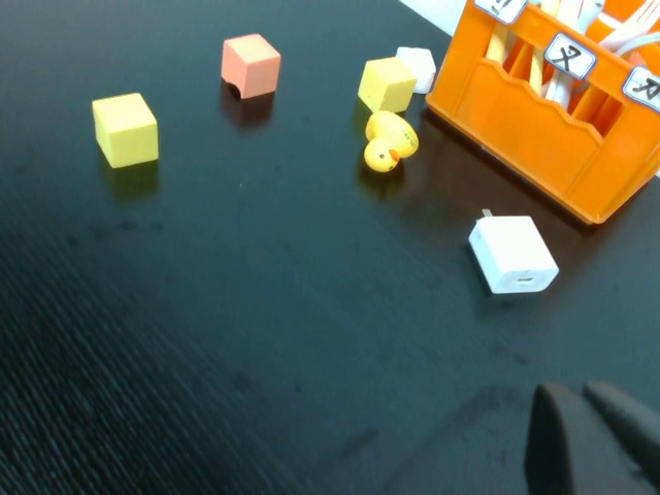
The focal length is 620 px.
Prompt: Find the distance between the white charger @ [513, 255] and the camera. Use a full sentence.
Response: The distance between the camera and the white charger @ [513, 255] comes out to 46.3 cm.

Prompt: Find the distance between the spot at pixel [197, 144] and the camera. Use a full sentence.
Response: The distance between the camera and the spot at pixel [197, 144] comes out to 49.4 cm.

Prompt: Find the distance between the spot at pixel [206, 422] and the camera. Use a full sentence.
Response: The distance between the camera and the spot at pixel [206, 422] comes out to 35.7 cm.

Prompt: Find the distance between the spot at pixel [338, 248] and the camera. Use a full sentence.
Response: The distance between the camera and the spot at pixel [338, 248] comes out to 46.5 cm.

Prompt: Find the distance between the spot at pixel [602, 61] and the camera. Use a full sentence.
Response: The distance between the camera and the spot at pixel [602, 61] comes out to 47.6 cm.

